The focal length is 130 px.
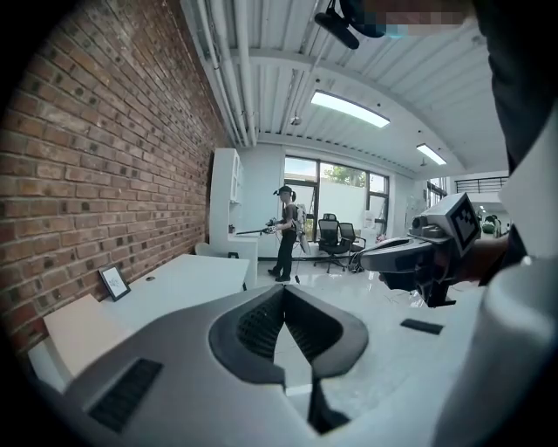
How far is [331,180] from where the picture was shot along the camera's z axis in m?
3.235

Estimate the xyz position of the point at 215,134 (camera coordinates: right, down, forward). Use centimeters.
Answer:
(-87.8, -115.5, 144.5)

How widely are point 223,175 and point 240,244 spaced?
2.839ft

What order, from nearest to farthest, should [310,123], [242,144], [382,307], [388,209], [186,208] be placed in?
[186,208]
[382,307]
[310,123]
[242,144]
[388,209]

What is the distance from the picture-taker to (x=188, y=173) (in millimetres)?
1014

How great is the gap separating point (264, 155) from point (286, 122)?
820 mm

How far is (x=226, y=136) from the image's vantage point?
1.863m

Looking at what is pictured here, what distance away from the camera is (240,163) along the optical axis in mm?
1858

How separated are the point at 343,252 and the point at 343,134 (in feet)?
8.222

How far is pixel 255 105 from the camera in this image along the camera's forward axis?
1.704 m

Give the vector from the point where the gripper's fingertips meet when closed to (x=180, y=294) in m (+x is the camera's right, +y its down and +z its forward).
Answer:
(-0.491, 0.297, 0.371)

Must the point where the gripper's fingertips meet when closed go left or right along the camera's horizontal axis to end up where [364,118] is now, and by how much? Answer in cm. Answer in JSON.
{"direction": "right", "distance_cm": 112.3}

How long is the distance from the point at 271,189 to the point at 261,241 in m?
1.149

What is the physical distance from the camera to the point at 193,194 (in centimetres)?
116.1

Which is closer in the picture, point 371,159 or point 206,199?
point 206,199

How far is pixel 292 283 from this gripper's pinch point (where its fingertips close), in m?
2.118

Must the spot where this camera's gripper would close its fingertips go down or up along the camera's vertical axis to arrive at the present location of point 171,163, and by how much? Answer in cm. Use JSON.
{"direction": "up", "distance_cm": 47.7}

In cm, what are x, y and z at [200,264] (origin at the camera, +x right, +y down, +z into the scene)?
(-59.9, 31.7, 84.3)

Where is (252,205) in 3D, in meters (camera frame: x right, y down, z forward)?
(-0.613, -0.318, 2.668)

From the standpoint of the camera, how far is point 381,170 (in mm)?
3284

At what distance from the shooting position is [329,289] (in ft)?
5.981

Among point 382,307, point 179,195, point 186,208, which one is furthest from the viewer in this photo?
point 382,307

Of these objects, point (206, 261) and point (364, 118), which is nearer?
point (206, 261)

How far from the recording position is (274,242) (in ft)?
9.407

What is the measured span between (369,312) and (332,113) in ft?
9.893

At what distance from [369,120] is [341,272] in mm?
2652
